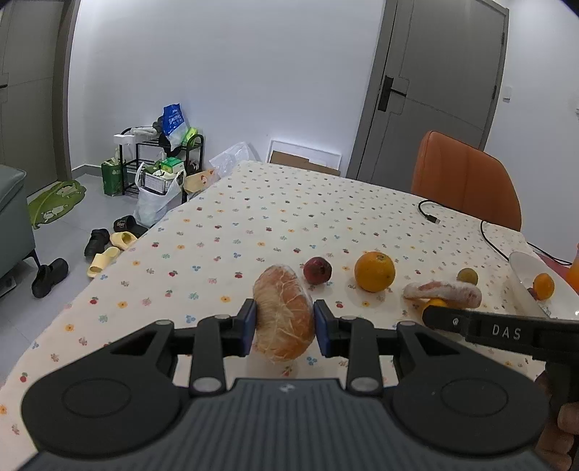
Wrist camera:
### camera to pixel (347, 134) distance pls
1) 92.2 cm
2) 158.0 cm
2

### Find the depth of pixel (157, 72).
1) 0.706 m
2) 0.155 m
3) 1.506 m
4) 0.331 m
3

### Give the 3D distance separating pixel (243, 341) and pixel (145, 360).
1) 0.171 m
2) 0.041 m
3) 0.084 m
2

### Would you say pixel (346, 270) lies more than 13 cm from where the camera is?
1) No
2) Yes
2

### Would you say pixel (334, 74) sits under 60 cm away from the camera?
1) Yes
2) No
2

